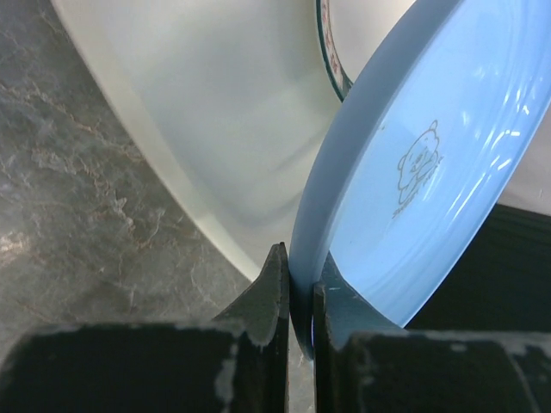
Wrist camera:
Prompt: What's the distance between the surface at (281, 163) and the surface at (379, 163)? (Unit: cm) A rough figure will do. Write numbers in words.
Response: Fourteen centimetres.

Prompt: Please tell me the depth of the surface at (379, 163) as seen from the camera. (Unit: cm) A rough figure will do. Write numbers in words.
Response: Fifteen centimetres.

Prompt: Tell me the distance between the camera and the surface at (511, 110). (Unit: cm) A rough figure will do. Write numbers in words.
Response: Twenty centimetres.

